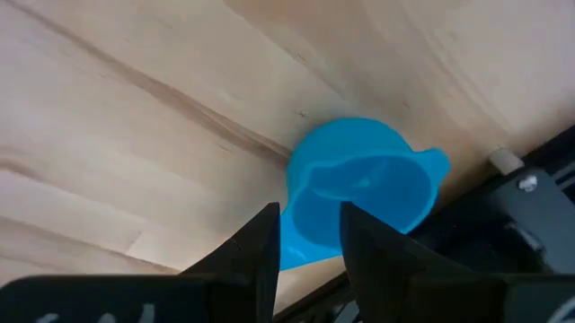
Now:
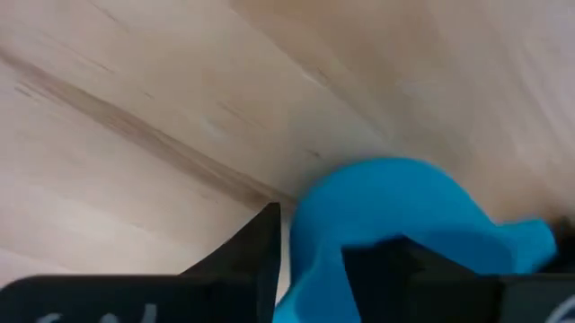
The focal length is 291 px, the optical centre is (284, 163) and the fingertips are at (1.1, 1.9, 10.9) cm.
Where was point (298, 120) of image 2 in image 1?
[287, 90]
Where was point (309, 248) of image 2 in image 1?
[300, 176]
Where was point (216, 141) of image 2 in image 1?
[231, 105]
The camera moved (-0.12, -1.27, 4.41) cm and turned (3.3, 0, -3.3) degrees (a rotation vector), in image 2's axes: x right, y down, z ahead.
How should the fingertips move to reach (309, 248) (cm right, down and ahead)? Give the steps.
In image 1: (300, 176)
Lens distortion: small
Corrected for the turn = (300, 176) rotated by (-3.3, 0, 3.3) degrees = (299, 194)
Disparity in y = 194 - 248 = -54 px
Pixels from centre = 194 - 163 = 31 px
Depth = (focal length × move down - pixels from centre × move ahead) / disparity = (291 × (-1.27) - 31 × 4.41) / (-54) = (-369.57 - 136.71) / (-54) = -506.28 / (-54) = 9.4 cm
Right of the camera = (x - centre x) × depth / focal length = (309 - 284) × 9.4 / 291 = 0.8 cm
Down from the camera = (y - centre y) × depth / focal length = (248 - 163) × 9.4 / 291 = 2.7 cm
From the fingertips = (right, down, depth) - fingertips = (0.8, 2.7, 9.4) - (1.1, 1.9, 10.9) = (-0.3, 0.8, -1.5) cm
If I closed now, would that point be between the fingertips? yes
